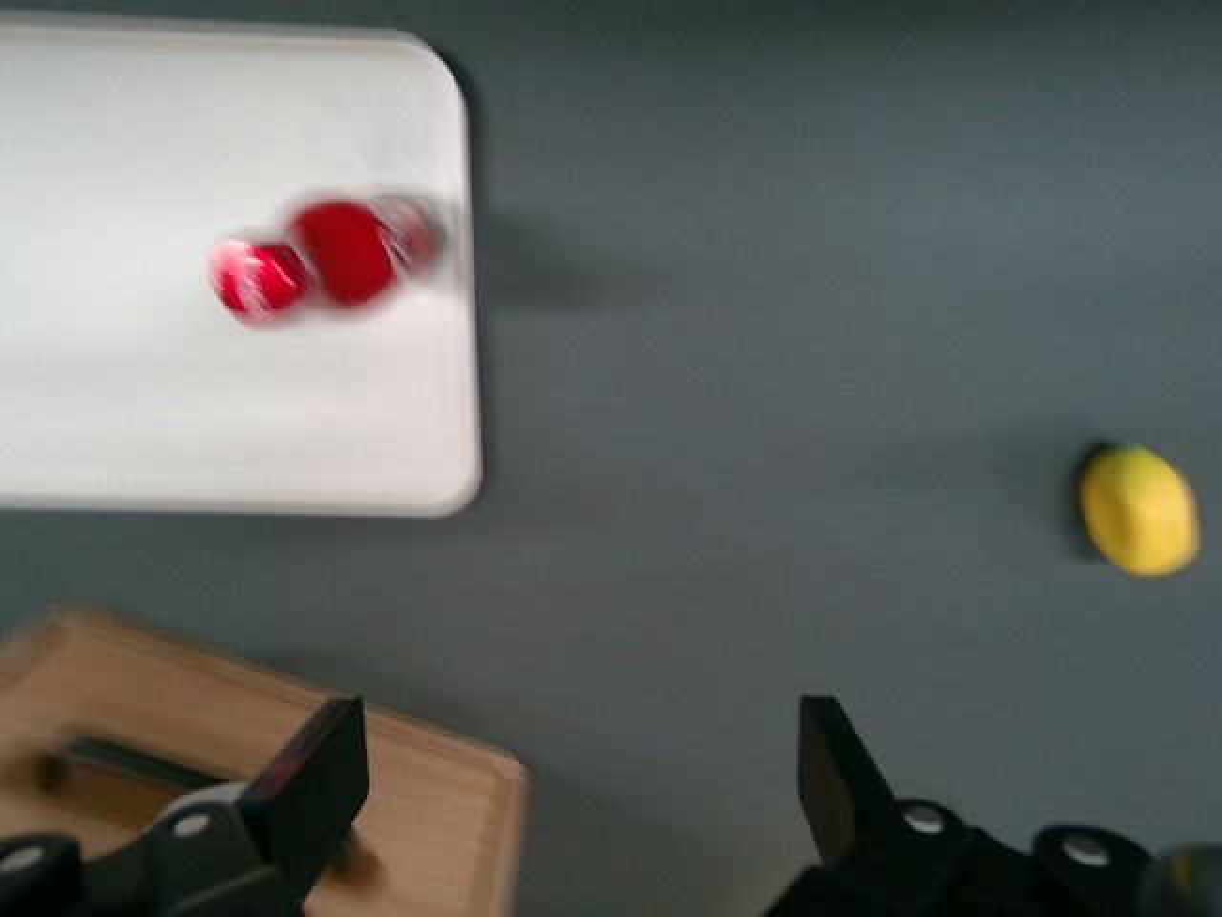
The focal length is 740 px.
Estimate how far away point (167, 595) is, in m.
0.495
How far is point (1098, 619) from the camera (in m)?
0.521
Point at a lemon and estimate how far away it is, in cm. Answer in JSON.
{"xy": [1138, 507], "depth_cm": 43.5}
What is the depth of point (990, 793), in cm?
58.1
